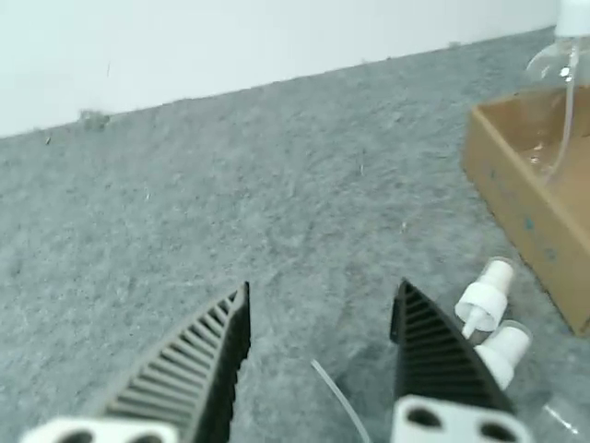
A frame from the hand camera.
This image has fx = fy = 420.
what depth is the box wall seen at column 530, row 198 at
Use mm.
around 224 mm
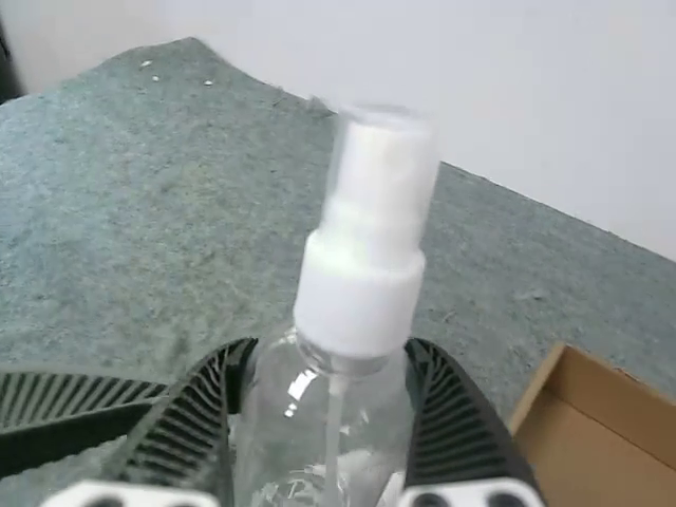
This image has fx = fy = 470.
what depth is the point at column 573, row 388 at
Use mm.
around 338 mm
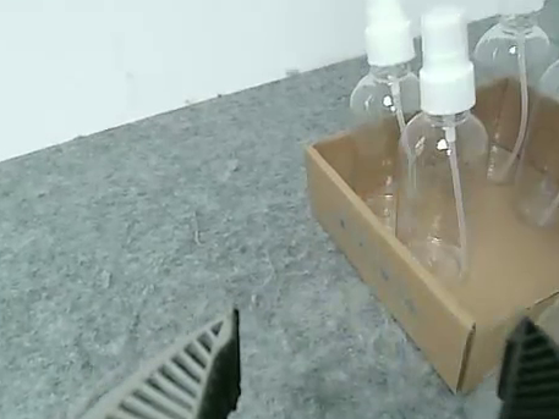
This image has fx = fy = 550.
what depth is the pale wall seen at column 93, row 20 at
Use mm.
around 401 mm
